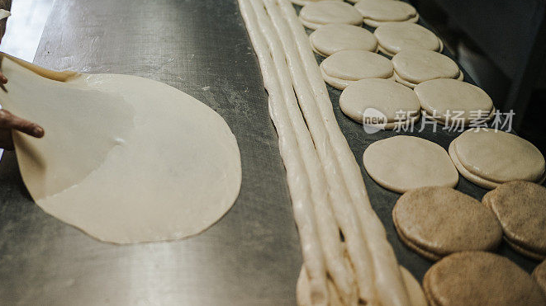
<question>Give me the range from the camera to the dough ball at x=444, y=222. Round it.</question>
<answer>Roughly 101 centimeters.</answer>
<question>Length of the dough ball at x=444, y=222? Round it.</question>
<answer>Roughly 18 centimeters.</answer>
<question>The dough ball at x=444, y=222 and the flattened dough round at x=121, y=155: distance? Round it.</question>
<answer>Roughly 58 centimeters.</answer>
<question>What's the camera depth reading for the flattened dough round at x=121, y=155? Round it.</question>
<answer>Roughly 116 centimeters.</answer>
